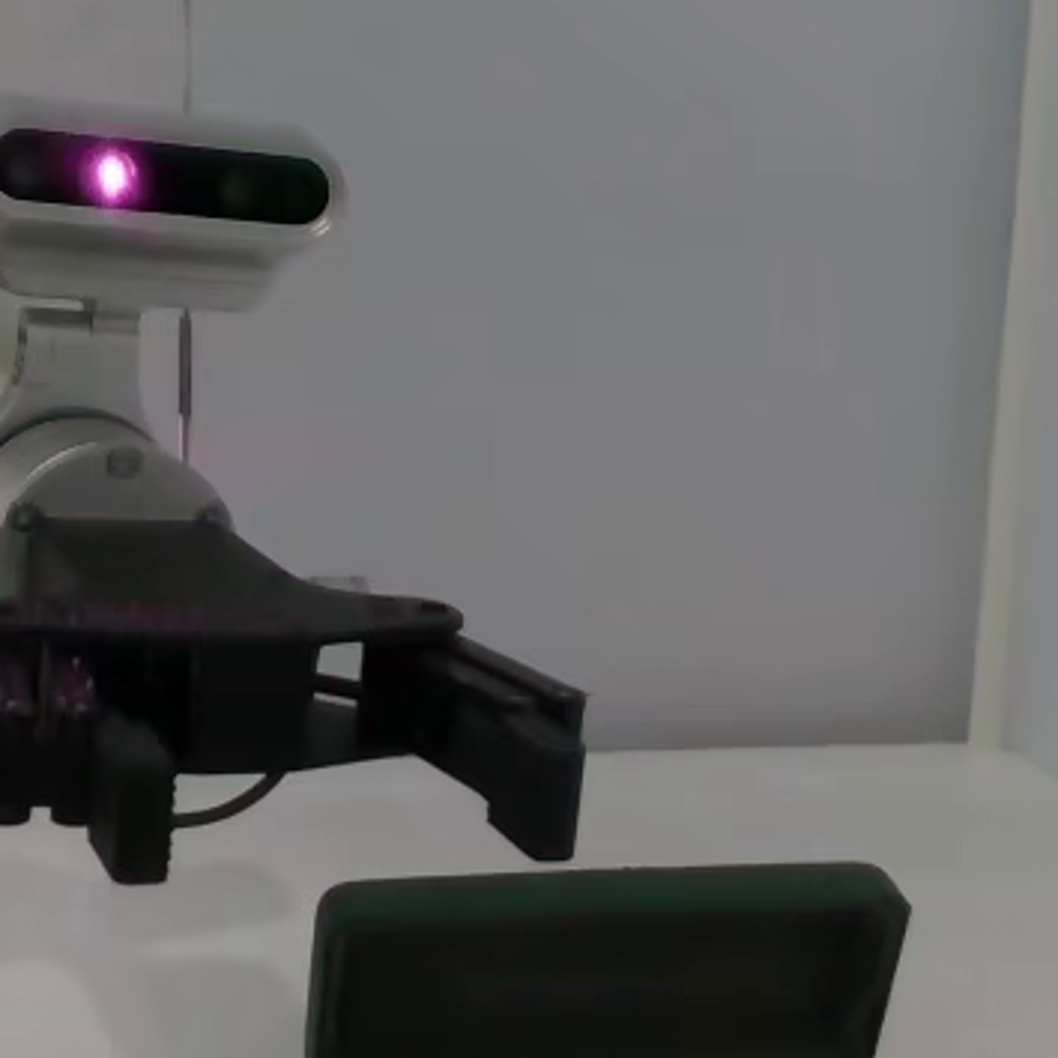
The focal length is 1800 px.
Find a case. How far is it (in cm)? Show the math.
Pixel: (617, 999)
Endpoints: (309, 1019), (883, 1019)
Apparent size = 883 - 309 = 574 px
Real size ~ 17.1 cm
Depth = focal length * real size / apparent size = 1800 * 17.1 / 574 = 53.6 cm
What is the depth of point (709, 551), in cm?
86.0
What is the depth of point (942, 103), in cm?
84.3
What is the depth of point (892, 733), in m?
0.893
